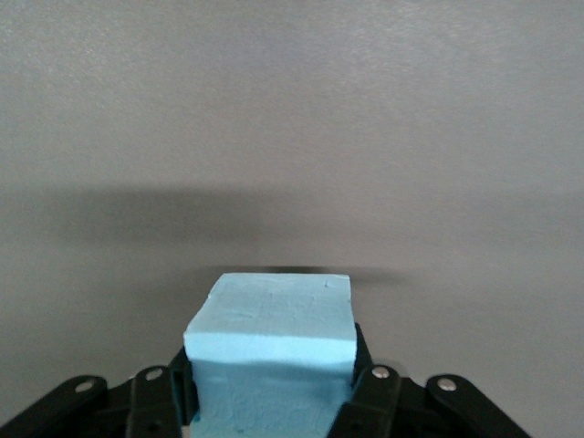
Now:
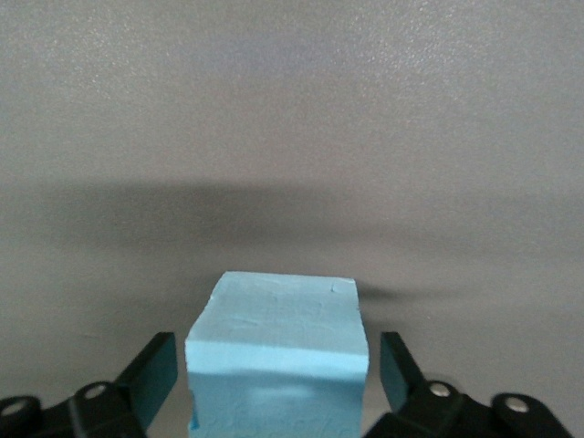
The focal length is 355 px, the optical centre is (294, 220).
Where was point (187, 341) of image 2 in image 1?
moved
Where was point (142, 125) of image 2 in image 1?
[132, 130]
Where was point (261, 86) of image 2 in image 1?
[235, 96]
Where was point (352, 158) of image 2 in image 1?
[315, 159]
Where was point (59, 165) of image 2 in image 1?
[59, 165]
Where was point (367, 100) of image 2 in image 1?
[326, 109]
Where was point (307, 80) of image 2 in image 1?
[274, 92]
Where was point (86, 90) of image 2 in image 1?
[82, 100]
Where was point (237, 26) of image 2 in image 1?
[214, 46]
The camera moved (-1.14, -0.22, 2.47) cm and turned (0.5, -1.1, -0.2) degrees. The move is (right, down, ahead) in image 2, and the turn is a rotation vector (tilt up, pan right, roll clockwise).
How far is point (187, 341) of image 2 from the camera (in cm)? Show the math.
Same point in image 1: it moved, so can't triangulate
Depth ≈ 11.4 cm
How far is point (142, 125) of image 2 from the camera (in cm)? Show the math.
Same point in image 1: (132, 130)
Lens distortion: small
Without the rotation = (132, 130) rotated by (-0.5, 1.1, 0.2) degrees = (141, 133)
Shift in y = 133 − 125 = 8 px, too small to triangulate
Depth ≈ 15.4 cm
